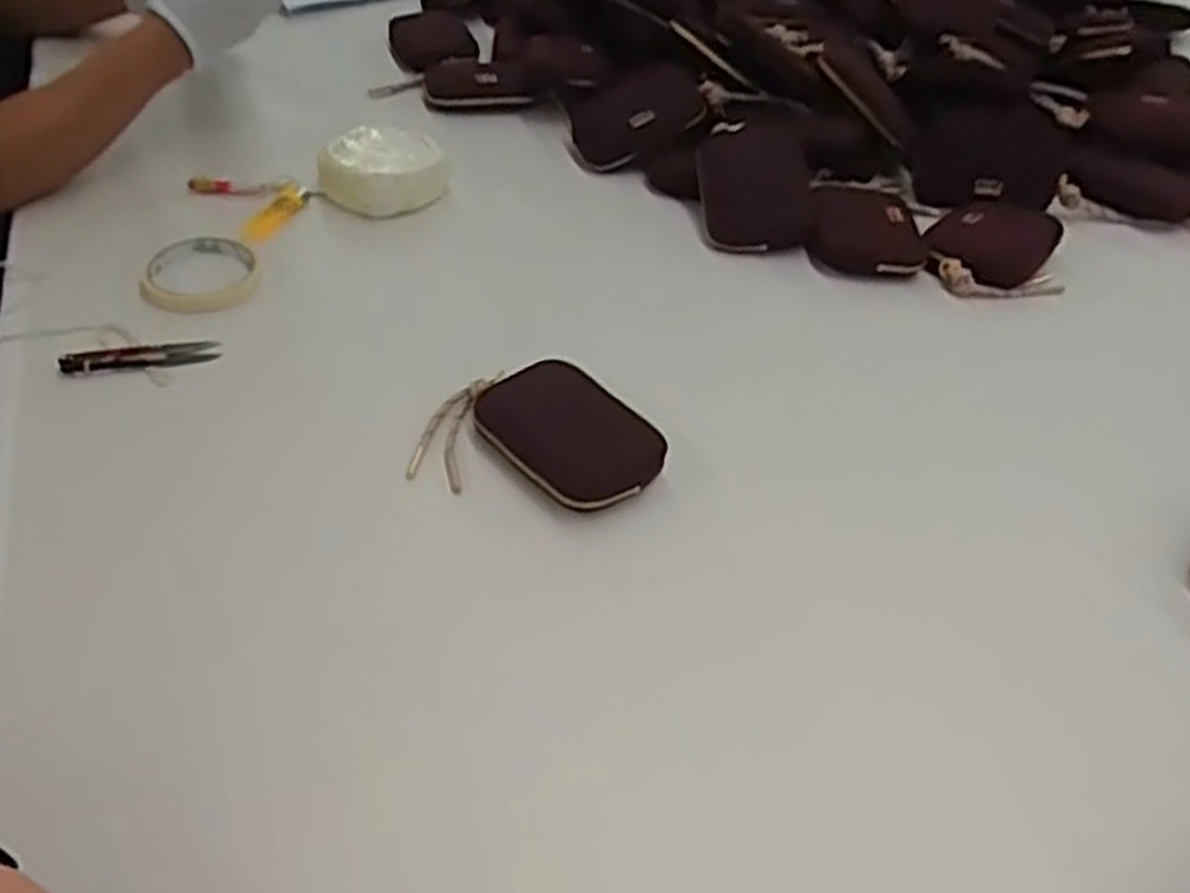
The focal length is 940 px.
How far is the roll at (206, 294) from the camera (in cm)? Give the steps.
Edges: (138, 282), (258, 282)
Actual span: about 9.0 cm
Apparent span = 258 - 138 = 120 px
Depth = focal length * actual span / apparent span = 940 * 9.0 / 120 = 70.5 cm
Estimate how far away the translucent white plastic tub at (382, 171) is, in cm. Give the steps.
Edges: (317, 171), (449, 171)
Actual span: about 11.5 cm
Apparent span = 449 - 317 = 132 px
Depth = focal length * actual span / apparent span = 940 * 11.5 / 132 = 81.9 cm
